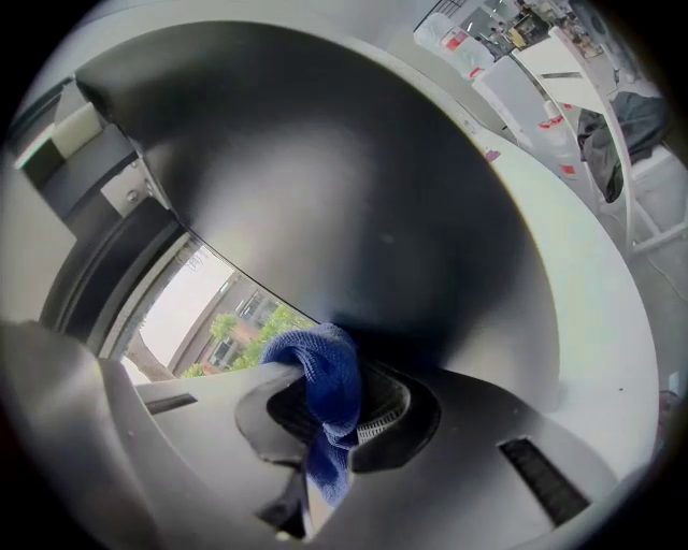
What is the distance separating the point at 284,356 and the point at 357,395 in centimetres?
4.6

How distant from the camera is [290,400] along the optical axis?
6.5cm

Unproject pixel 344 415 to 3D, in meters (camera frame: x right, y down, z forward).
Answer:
(0.000, 0.080, 0.072)

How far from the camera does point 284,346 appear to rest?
83 millimetres

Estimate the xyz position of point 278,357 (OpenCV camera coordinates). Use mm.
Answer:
(-37, 50, 84)

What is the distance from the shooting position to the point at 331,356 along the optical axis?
7.7 centimetres

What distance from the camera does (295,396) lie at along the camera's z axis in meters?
0.068

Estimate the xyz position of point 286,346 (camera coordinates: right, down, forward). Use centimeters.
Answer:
(-3.2, 4.2, 8.3)

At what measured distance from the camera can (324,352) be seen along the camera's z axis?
0.256 ft

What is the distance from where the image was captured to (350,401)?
0.237 feet

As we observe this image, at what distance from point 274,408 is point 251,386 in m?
0.014

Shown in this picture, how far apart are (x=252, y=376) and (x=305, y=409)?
0.036 m

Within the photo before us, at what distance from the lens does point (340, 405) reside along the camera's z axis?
0.073 m

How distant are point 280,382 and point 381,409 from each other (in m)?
0.053

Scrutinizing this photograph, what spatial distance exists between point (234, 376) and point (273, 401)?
2.1 cm

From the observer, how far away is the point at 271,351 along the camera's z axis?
0.085 m

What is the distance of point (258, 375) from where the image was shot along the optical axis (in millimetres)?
64
